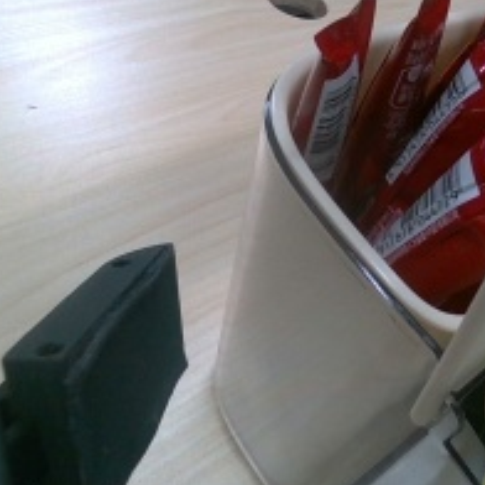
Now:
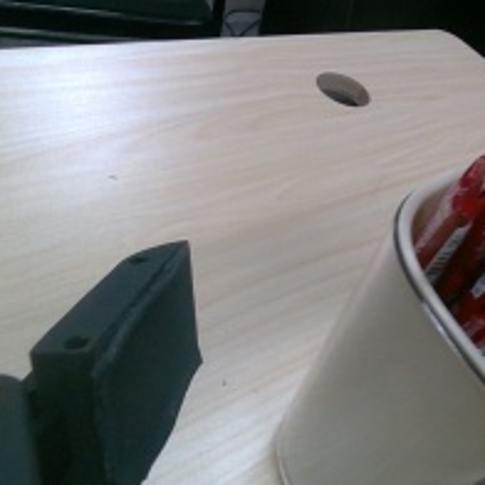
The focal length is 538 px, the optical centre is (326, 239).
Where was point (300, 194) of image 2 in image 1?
[247, 113]
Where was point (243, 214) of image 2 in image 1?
[182, 137]
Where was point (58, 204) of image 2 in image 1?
out of view
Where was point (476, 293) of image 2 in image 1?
[390, 179]
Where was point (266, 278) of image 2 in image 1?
[206, 203]
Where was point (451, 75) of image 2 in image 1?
out of view
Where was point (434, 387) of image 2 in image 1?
[321, 284]
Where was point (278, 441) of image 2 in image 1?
[215, 371]
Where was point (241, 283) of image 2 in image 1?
[178, 210]
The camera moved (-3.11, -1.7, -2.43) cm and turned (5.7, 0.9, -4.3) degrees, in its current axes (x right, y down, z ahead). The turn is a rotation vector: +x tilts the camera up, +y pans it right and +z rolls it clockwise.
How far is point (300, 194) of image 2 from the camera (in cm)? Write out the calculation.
In image 1: (247, 113)
Lens distortion: small
Without the rotation = (247, 113) rotated by (-5.7, -0.9, 4.3) degrees = (247, 162)
Parallax in x = 247 - 300 = -53 px
Pixels from centre = 247 - 326 = -79 px
Depth = (focal length * move right - pixels from centre * move ahead) / parallax = (538 * (-3.11) - (-79) * (-2.43)) / (-53) = (-1673.18 - 191.97) / (-53) = -1865.15 / (-53) = 35.2 cm
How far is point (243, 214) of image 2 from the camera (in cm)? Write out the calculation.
In image 1: (182, 137)
Lens distortion: small
Without the rotation = (182, 137) rotated by (-5.7, -0.9, 4.3) degrees = (181, 181)
Parallax in x = 181 - 243 = -62 px
Pixels from centre = 181 - 326 = -145 px
Depth = (focal length * move right - pixels from centre * move ahead) / parallax = (538 * (-3.11) - (-145) * (-2.43)) / (-62) = (-1673.18 - 352.35) / (-62) = -2025.53 / (-62) = 32.7 cm
